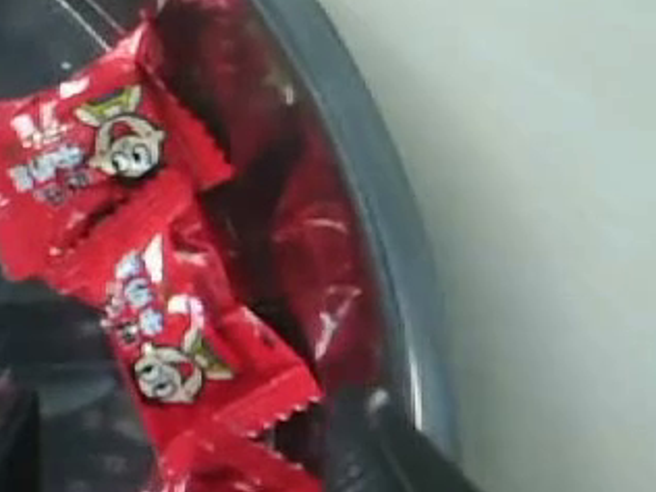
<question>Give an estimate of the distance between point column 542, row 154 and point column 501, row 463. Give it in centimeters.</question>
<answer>about 5.5 cm</answer>
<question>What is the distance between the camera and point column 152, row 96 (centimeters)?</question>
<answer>about 15.6 cm</answer>
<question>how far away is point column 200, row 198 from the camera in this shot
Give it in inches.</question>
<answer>about 6.3 in</answer>
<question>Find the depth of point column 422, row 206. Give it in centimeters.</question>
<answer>about 18.5 cm</answer>
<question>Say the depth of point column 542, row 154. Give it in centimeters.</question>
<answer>about 19.2 cm</answer>
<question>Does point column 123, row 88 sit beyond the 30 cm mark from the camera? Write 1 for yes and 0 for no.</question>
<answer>0</answer>
